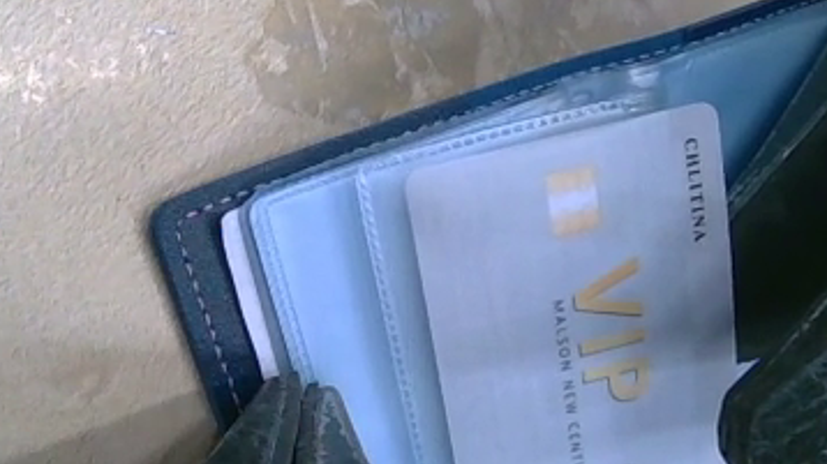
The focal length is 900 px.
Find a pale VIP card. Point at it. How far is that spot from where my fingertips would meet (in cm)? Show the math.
Where the fingertips would meet: pixel (299, 403), depth ≈ 14.8 cm
Pale VIP card: pixel (574, 252), depth ≈ 15.0 cm
Forward = object depth - fingertip depth = 15.0 - 14.8 = 0.2 cm
Right of the fingertips ≈ 4.6 cm
Down from the fingertips ≈ -2.5 cm
Straight-line distance = √(forward² + right² + down²) = √(0.2² + 4.6² + (-2.5)²) = 5.2 cm
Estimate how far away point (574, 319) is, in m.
0.154
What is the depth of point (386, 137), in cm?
15.5
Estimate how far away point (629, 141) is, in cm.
14.7
